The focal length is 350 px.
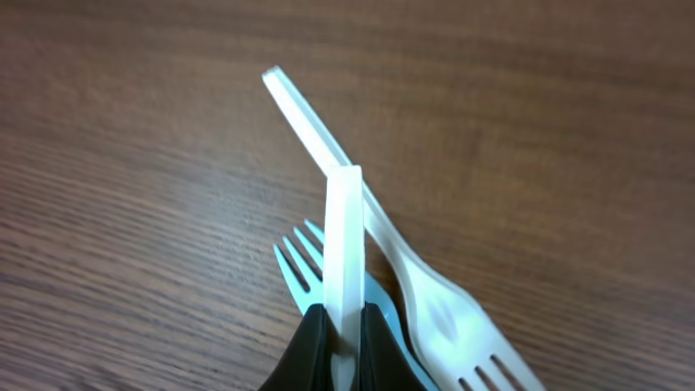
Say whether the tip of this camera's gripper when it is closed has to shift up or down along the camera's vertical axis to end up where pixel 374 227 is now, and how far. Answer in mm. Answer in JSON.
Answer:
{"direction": "up", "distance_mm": 22}

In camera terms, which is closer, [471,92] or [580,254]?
[580,254]

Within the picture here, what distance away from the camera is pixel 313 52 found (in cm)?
15.7

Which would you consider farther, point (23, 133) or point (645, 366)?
point (23, 133)

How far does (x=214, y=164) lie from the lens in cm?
14.2

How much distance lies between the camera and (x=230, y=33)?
0.163m

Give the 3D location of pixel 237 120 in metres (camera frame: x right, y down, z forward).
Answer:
(-0.047, -0.032, 0.148)

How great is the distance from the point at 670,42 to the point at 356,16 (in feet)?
0.443

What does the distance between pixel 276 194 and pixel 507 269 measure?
89mm

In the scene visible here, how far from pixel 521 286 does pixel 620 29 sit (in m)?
0.123

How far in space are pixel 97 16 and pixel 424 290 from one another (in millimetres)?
199

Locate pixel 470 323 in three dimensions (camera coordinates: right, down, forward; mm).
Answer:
(39, 41, 113)

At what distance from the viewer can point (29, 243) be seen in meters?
0.136

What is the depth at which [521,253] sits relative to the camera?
0.408 feet

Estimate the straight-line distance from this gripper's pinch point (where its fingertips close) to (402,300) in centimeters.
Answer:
3.1

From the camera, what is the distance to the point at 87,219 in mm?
138

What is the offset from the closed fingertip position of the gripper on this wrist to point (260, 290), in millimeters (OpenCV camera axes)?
(-30, 0, 30)

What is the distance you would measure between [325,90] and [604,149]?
11.3 cm

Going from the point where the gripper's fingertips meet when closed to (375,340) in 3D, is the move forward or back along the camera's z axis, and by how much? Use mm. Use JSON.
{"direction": "back", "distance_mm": 23}

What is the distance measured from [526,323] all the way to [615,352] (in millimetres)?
28

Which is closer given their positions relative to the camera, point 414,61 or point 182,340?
point 182,340

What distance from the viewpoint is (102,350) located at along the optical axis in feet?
0.400

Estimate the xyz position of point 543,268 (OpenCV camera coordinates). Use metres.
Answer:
(0.068, 0.025, 0.122)

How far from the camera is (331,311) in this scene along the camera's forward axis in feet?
0.311

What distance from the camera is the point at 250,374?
0.117m
